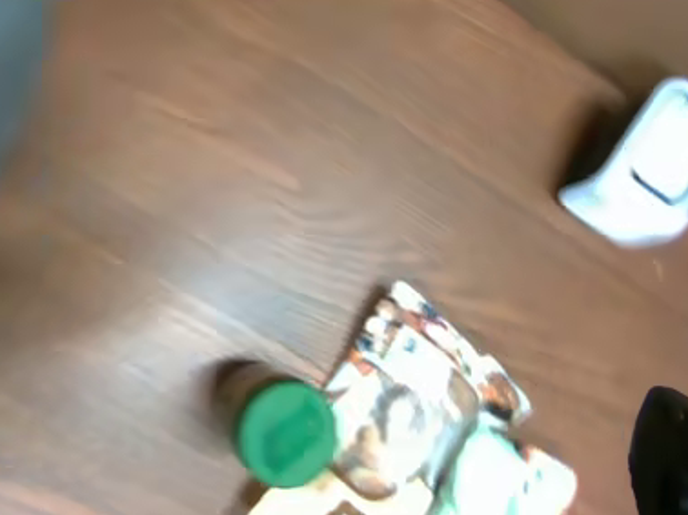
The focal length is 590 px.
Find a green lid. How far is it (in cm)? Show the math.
Location: (284, 432)
Edge pixels: (285, 381), (285, 486)
Size in pixels = 486 - 381 = 105 px
Actual size: about 6.5 cm
Distance = focal length * actual size / size in pixels = 590 * 6.5 / 105 = 36.5 cm
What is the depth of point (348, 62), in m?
0.50
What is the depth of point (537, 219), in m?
0.54
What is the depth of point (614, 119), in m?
0.58
